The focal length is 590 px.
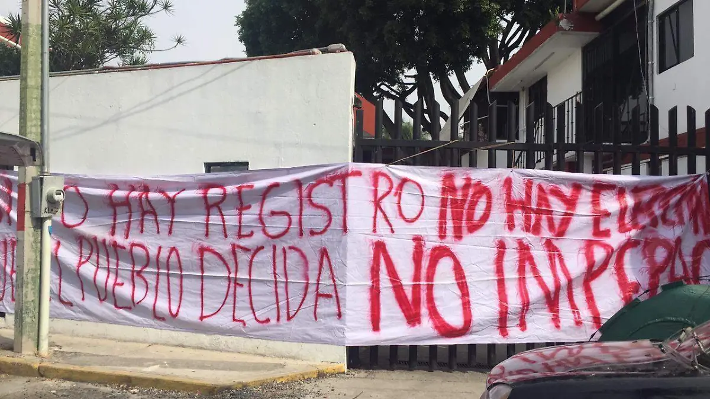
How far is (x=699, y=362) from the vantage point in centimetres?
266

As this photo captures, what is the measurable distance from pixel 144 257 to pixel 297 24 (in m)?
14.2

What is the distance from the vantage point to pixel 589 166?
1178 centimetres

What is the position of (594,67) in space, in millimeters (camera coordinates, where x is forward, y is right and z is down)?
(11867, 4806, -2662)

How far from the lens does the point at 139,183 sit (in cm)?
619

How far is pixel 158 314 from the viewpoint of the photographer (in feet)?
19.9

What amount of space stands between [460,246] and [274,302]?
1.86 m

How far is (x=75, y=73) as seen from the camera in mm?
6902

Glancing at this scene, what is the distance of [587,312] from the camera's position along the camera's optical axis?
5547 mm

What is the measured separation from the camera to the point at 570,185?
5570 mm

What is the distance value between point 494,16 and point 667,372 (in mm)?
13951

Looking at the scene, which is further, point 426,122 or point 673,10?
point 426,122

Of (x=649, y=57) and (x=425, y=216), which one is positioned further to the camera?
(x=649, y=57)

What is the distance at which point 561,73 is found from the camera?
13633 mm

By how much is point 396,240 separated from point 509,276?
1117mm

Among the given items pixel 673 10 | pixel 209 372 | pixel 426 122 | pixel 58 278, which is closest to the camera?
pixel 209 372

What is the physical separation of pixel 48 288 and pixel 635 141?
234 inches

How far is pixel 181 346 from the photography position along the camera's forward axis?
6.05 metres

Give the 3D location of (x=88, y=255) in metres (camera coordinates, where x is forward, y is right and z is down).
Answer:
(6.32, -2.85, 0.60)

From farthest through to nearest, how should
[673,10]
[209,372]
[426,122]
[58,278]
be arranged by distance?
[426,122] > [673,10] > [58,278] > [209,372]

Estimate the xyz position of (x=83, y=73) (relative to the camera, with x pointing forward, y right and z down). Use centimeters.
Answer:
(686, -315, -146)

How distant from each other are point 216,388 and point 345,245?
1657 millimetres
